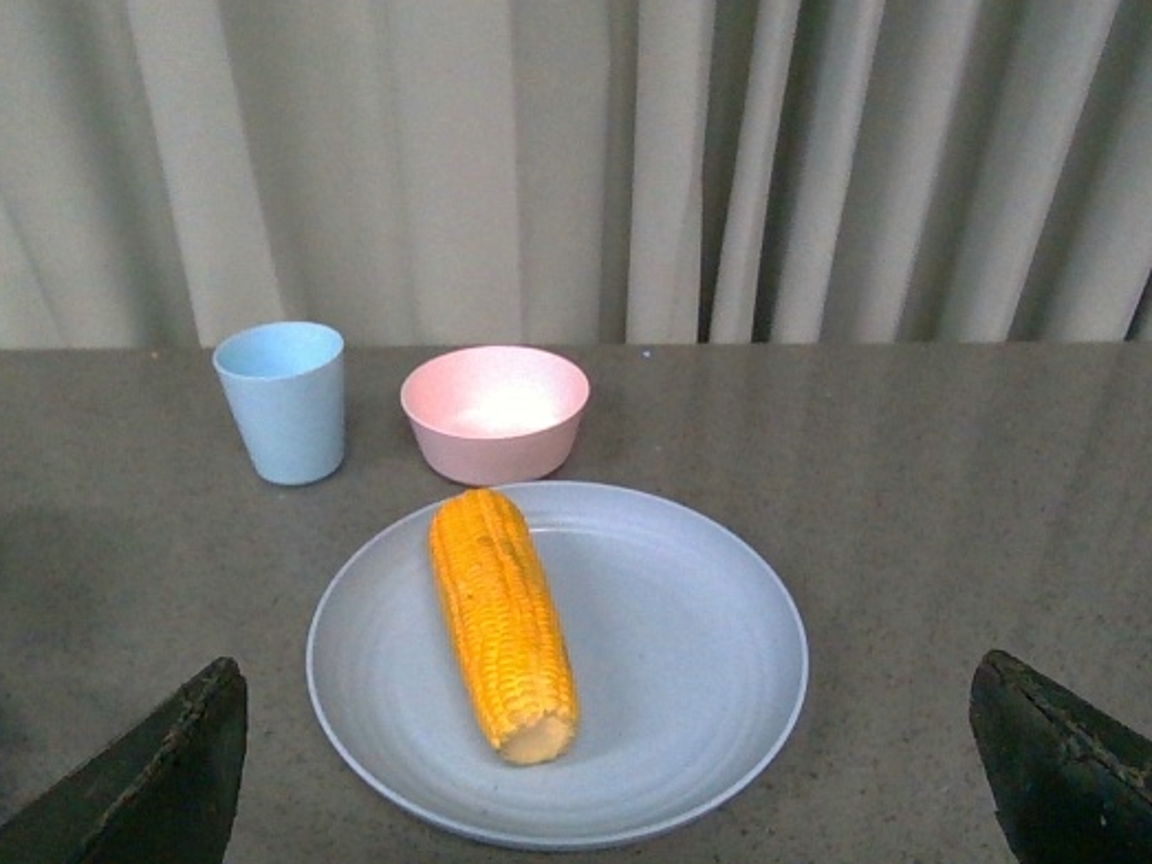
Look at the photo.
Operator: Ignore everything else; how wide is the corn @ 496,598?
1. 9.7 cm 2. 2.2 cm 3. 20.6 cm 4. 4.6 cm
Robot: 4
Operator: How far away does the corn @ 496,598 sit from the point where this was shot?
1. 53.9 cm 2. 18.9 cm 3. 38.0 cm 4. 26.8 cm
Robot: 3
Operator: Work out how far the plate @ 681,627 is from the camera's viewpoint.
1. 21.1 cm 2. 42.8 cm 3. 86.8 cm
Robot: 2
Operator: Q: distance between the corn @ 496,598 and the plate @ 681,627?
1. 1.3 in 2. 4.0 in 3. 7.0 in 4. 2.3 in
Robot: 2
